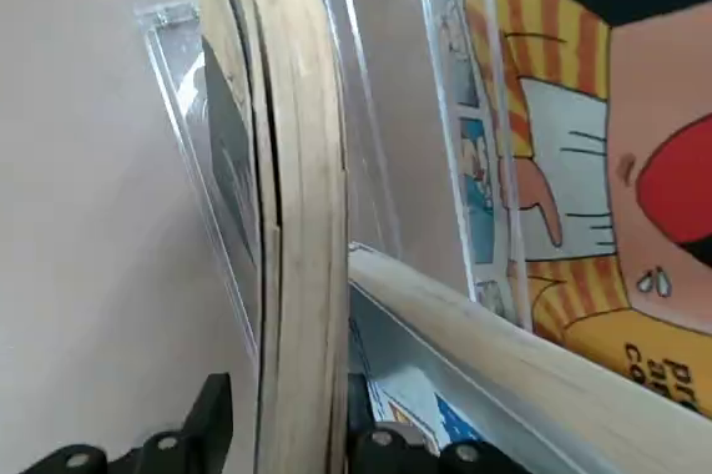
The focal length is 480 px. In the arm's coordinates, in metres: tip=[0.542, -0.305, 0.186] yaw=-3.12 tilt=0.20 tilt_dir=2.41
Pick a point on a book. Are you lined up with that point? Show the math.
Book: at (288, 233)
Spot straight below the gripper: (288, 393)
Gap right in the picture ≈ -0.002 m
Gap up in the picture ≈ 0.065 m
Picture right, in the arm's axes = (cos(yaw), sin(yaw)) = (cos(-3.12), sin(-3.12)) = (-1.000, -0.022)
Picture up, in the arm's axes = (-sin(yaw), cos(yaw)) = (0.022, -1.000)
Move = gap right × picture right + gap up × picture up = -0.002 × (-1.000, -0.022) + 0.065 × (0.022, -1.000) = (0.003, -0.065) m
New position = tip + move = (0.542, -0.305) + (0.003, -0.065) = (0.545, -0.370) m
Distance to move = √(0.003² + (-0.065)²) = 0.065 m
Lined up (within 0.02 m)? 0.065 ≥ 0.02, so no
